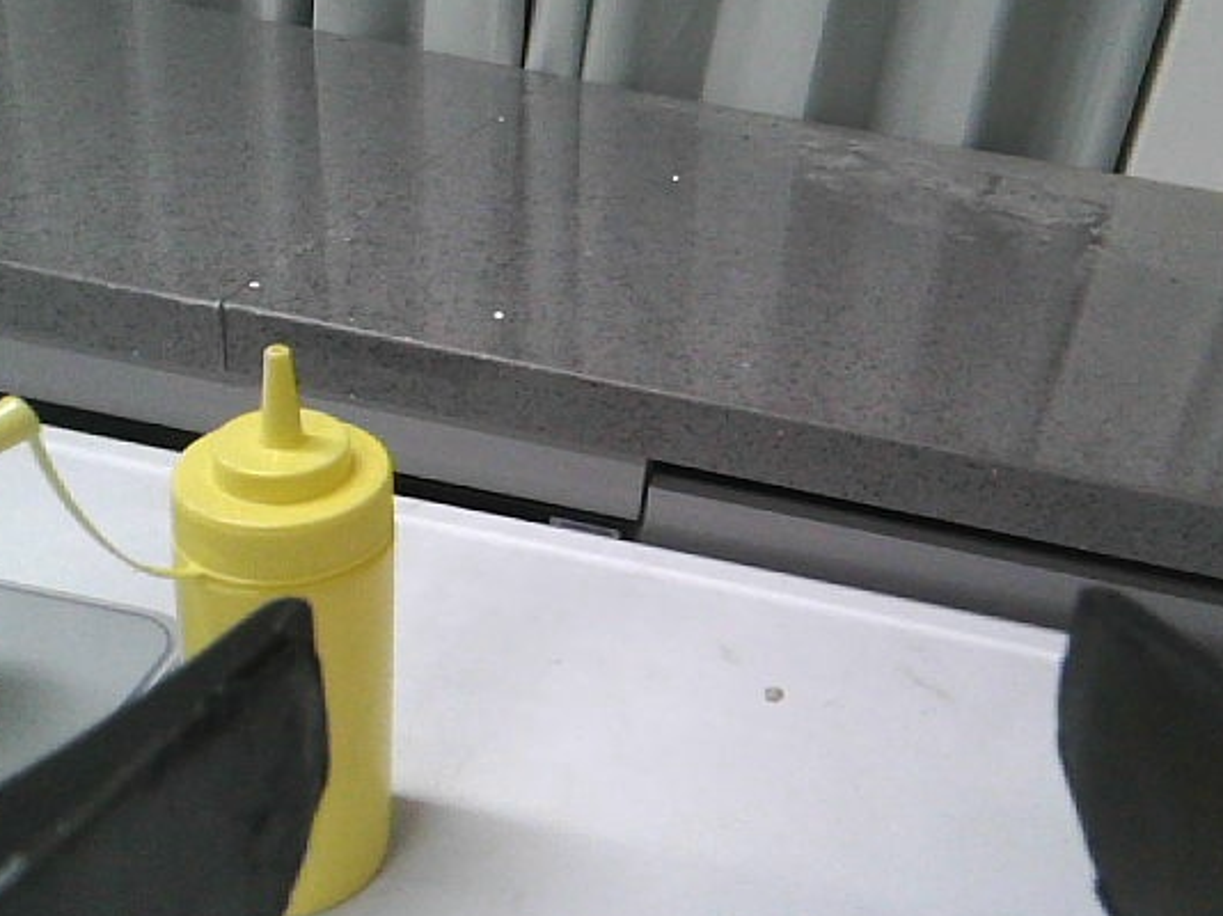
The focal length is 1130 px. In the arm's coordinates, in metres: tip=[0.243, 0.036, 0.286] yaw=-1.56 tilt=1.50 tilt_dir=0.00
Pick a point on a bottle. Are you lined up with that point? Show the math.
Bottle: at (282, 493)
Where the gripper would land, going straight down: below the image
Offset right in the image ~ -0.106 m
Offset up in the image ~ 0.176 m
Image right, in the arm's axes = (cos(yaw), sin(yaw)) = (cos(-1.56), sin(-1.56)) = (0.011, -1.000)
Image up, in the arm's axes = (-sin(yaw), cos(yaw)) = (1.000, 0.011)
Move = offset right * image right + offset up * image up = -0.106 * (0.011, -1.000) + 0.176 * (1.000, 0.011) = (0.175, 0.108) m
Target = tip + move = (0.243, 0.036) + (0.175, 0.108) = (0.418, 0.144) m
Distance to move = sqrt(0.175**2 + 0.108**2) = 0.206 m
Lined up (within 0.02 m)? 0.206 >= 0.02, so no
